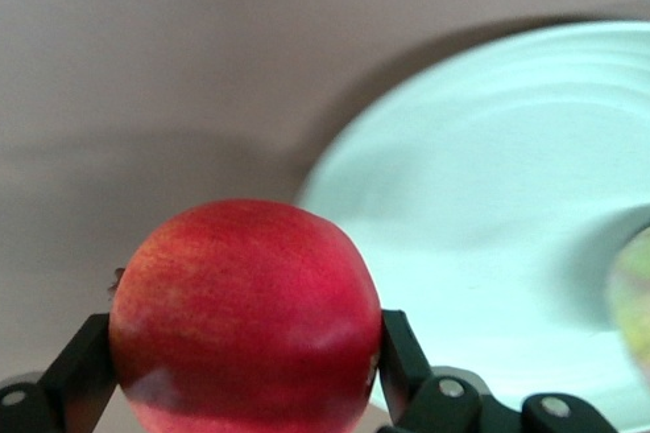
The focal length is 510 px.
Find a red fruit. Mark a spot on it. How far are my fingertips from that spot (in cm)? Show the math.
Where the fingertips would meet: pixel (247, 330), depth ≈ 16.4 cm
Red fruit: pixel (244, 333), depth ≈ 12.1 cm
Ahead = object depth − fingertip depth = 12.1 − 16.4 = -4.3 cm
Right of the fingertips ≈ 0.2 cm
Down from the fingertips ≈ -1.5 cm
Straight-line distance = √(ahead² + right² + down²) = √((-4.3)² + 0.2² + (-1.5)²) = 4.6 cm
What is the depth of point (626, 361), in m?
0.245
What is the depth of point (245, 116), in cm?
21.6
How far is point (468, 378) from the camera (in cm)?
23.7
